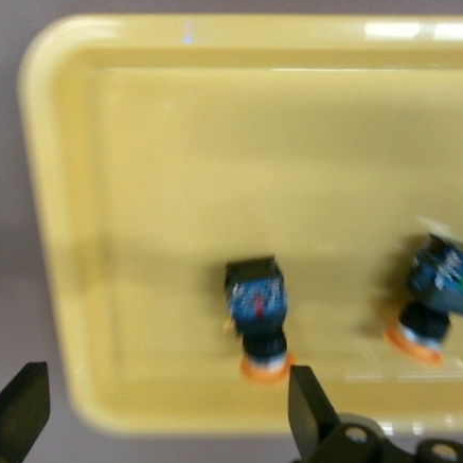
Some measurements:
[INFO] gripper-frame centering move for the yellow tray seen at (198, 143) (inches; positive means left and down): [-0.4, -3.8]
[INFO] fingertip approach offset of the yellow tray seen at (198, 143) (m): 0.084
